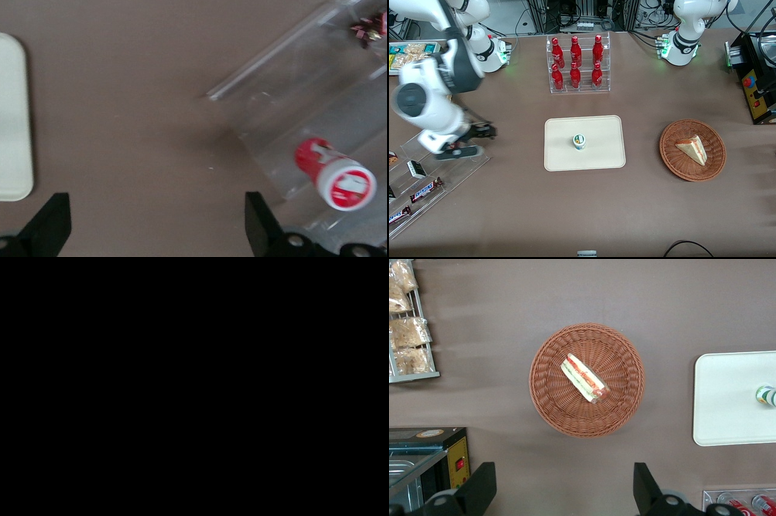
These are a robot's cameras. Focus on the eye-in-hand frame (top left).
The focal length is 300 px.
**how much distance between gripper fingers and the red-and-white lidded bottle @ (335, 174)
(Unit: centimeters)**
23.2

